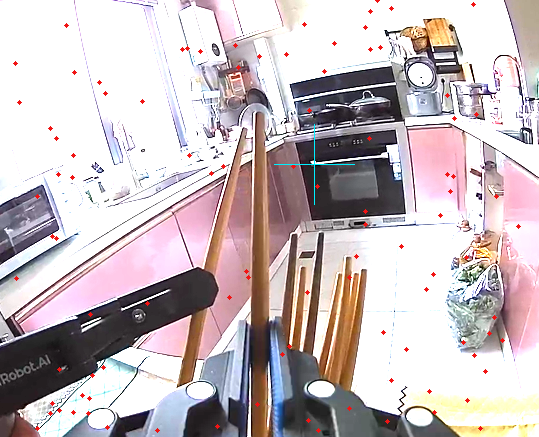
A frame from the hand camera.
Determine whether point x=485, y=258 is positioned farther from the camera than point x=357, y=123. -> No
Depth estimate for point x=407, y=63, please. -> 215 cm
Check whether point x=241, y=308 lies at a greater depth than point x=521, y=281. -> Yes
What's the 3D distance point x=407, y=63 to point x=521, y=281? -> 197 cm
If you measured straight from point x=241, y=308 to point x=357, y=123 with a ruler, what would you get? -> 152 cm
